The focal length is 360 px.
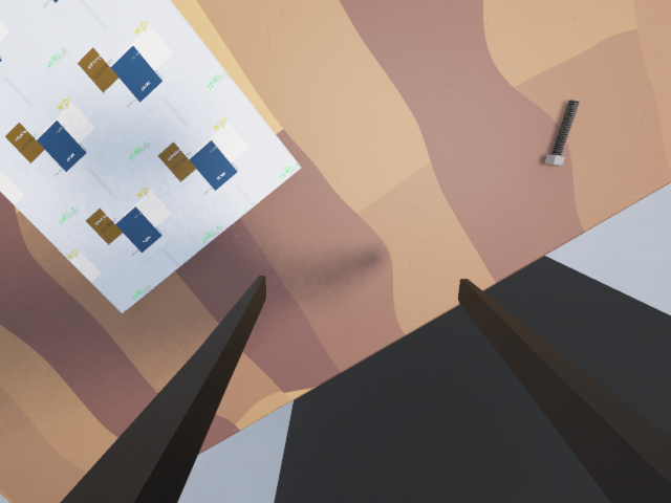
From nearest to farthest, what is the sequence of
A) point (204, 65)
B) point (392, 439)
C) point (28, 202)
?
point (204, 65)
point (28, 202)
point (392, 439)

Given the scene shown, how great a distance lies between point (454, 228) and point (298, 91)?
5.06 inches

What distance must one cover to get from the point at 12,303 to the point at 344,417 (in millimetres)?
552

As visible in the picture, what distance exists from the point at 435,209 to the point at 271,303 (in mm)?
126

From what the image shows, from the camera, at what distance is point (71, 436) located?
27.7cm

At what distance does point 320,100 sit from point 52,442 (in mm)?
323

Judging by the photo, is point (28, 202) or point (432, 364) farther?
point (432, 364)

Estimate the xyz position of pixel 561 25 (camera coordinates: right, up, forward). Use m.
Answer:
(0.127, 0.127, 0.203)

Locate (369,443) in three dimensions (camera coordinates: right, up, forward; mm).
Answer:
(54, -305, 573)

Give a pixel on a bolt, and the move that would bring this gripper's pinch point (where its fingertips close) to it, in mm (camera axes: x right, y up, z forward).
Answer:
(562,134), offset (121, 85, 51)

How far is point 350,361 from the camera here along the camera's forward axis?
0.26m

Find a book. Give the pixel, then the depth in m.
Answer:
(126, 137), 0.213 m

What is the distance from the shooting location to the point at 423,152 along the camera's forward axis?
22.2cm

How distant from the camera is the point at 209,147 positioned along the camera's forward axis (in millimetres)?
214

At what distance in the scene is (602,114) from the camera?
0.705 feet

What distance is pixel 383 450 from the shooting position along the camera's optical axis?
54.5 centimetres

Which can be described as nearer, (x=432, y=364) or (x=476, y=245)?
(x=476, y=245)

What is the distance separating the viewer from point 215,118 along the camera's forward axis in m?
0.21

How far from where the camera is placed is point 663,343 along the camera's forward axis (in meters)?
0.43
